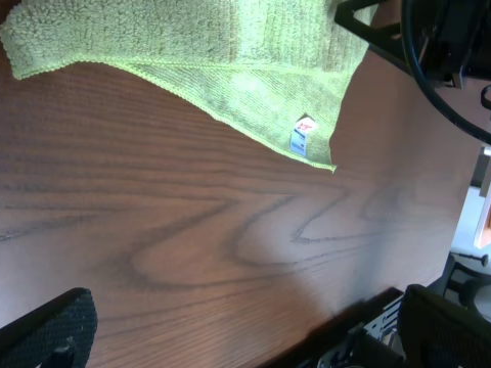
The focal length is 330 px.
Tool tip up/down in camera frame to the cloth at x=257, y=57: Up
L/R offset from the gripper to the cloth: Right by 12 millimeters
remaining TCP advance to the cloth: 189 millimeters
